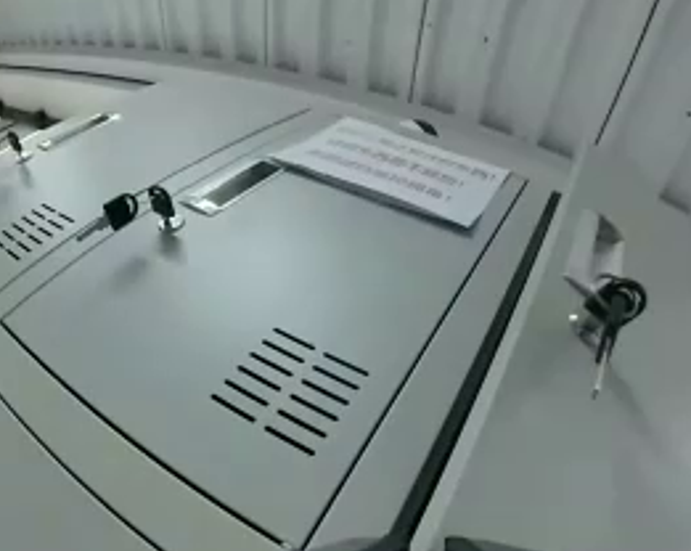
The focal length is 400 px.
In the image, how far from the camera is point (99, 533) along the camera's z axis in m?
0.152

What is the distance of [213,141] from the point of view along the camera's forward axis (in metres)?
0.436

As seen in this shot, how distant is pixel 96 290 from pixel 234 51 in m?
1.771

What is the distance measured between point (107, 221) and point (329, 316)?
176 mm

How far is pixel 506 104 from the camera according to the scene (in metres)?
1.266

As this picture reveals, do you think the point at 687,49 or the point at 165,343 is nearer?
the point at 165,343

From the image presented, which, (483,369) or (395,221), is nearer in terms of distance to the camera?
(483,369)

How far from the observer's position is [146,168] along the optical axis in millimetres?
393

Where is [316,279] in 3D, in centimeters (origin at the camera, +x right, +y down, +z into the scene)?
(-2.0, 0.3, 27.5)

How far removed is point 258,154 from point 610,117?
1.213 m

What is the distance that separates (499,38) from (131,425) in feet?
4.653

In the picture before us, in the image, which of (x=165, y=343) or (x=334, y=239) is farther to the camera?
(x=334, y=239)

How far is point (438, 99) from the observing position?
139.5cm

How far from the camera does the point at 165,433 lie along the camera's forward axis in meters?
0.191

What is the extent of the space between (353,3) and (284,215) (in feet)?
4.526

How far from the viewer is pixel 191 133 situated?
45.4 centimetres

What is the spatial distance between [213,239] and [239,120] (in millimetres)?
236

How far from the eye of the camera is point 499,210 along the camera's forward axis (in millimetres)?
352

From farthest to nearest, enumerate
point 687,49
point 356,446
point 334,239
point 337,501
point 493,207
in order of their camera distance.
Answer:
1. point 687,49
2. point 493,207
3. point 334,239
4. point 356,446
5. point 337,501

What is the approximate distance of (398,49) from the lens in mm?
1371

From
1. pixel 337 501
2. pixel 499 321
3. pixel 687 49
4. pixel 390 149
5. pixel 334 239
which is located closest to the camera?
pixel 337 501

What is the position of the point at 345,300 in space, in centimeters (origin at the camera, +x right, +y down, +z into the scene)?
(0.0, 1.6, 26.0)

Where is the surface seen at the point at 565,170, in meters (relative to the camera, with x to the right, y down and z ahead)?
(0.701, -0.369, 1.180)
